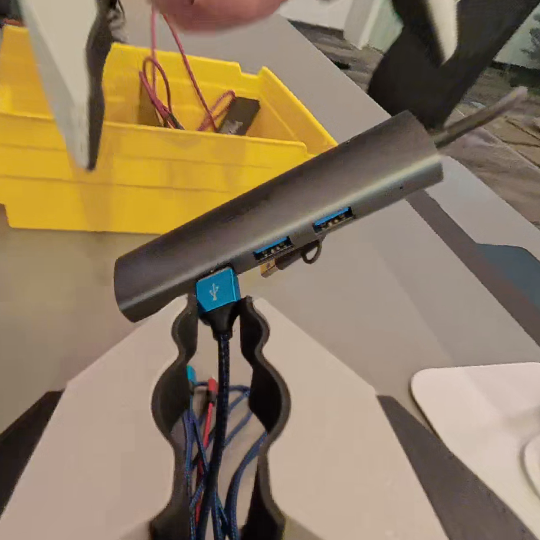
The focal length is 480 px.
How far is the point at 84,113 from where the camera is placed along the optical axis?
15.1cm

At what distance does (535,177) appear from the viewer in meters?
3.290

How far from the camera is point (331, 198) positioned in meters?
0.152

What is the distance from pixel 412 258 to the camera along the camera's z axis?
0.542m

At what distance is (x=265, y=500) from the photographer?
6.8 cm

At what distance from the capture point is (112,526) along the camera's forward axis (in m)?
0.061
